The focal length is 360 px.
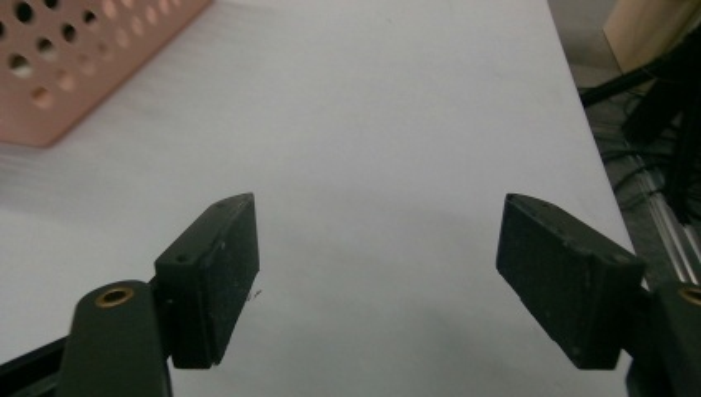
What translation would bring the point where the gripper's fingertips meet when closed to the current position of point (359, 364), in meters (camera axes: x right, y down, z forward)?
(-0.005, 0.050, 0.013)

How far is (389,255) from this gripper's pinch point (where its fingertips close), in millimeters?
43

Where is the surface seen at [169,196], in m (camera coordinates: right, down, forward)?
(-0.085, -0.002, 0.169)

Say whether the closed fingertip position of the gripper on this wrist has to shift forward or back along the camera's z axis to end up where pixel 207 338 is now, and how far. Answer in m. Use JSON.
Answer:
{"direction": "back", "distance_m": 0.043}

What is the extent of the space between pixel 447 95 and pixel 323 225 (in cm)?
12.2

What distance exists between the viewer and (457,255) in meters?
0.15

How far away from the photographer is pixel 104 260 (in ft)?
0.48

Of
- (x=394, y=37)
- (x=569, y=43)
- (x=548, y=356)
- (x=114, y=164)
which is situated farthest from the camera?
(x=569, y=43)

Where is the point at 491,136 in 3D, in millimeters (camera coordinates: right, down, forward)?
(79, -35, 199)

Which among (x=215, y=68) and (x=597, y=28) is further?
(x=597, y=28)

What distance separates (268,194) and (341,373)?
85mm

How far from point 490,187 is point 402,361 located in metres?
0.09

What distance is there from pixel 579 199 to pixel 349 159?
0.11 m

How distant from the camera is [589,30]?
182.2 centimetres

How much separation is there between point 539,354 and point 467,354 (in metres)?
0.03

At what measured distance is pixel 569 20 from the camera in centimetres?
189.1

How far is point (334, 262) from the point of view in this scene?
0.15 m

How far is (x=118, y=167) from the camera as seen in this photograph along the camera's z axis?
0.18 metres

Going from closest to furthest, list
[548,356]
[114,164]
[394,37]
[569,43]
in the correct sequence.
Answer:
1. [548,356]
2. [114,164]
3. [394,37]
4. [569,43]

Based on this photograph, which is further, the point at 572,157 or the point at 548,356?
the point at 572,157

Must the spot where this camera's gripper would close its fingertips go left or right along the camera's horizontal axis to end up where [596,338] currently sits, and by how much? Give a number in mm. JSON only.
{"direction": "right", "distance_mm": 39}

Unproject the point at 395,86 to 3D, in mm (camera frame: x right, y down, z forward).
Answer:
(30, -71, 227)

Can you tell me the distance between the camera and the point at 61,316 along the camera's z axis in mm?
133

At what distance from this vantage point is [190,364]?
2.77 inches

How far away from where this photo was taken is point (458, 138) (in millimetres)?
197

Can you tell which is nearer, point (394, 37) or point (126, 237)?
point (126, 237)
